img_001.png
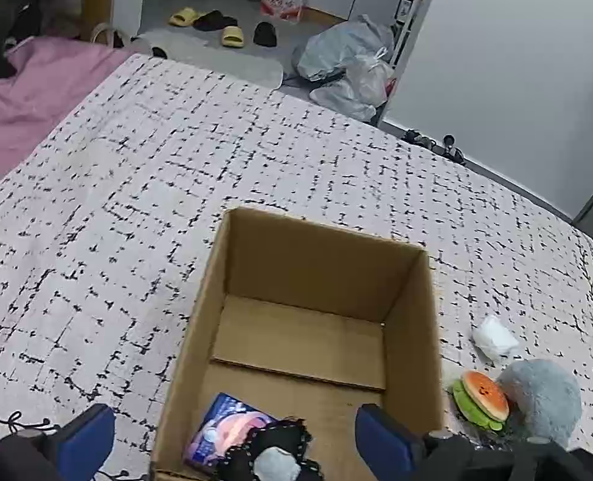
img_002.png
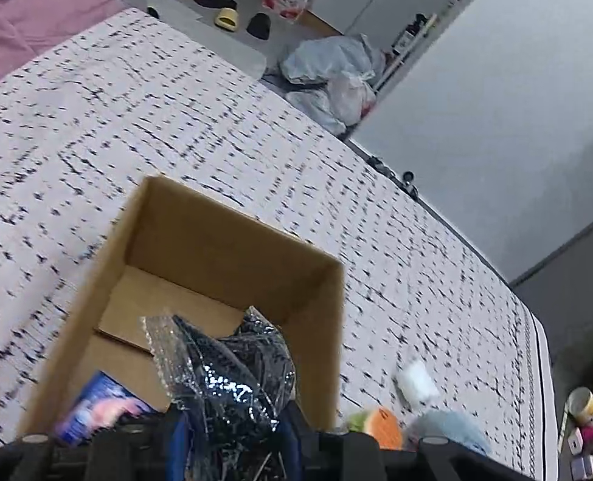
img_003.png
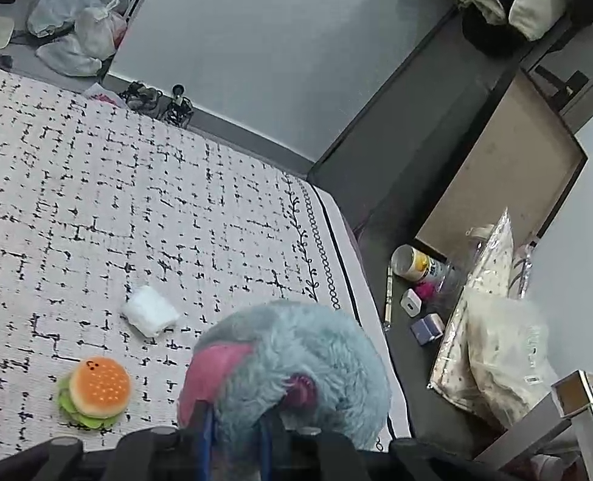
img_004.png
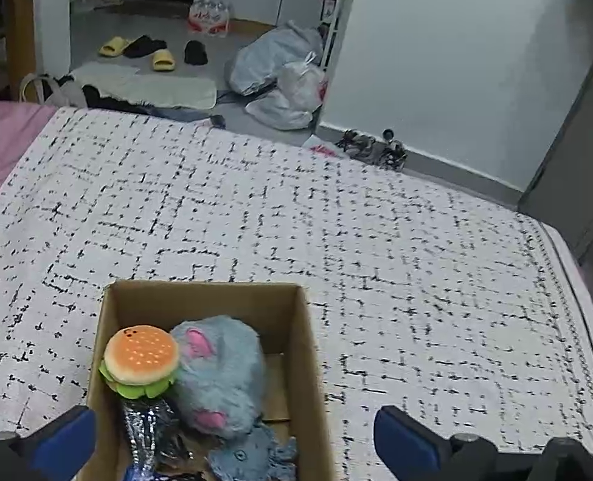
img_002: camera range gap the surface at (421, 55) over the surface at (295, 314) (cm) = 108.5
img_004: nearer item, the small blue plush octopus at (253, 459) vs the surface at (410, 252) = small blue plush octopus at (253, 459)
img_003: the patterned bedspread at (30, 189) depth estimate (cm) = 42.6
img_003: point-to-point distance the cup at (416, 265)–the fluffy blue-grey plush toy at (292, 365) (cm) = 74.4
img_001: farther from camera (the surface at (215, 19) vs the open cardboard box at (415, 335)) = surface at (215, 19)
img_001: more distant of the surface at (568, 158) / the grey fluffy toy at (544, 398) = surface at (568, 158)
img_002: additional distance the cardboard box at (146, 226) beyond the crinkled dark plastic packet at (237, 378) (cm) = 18.2
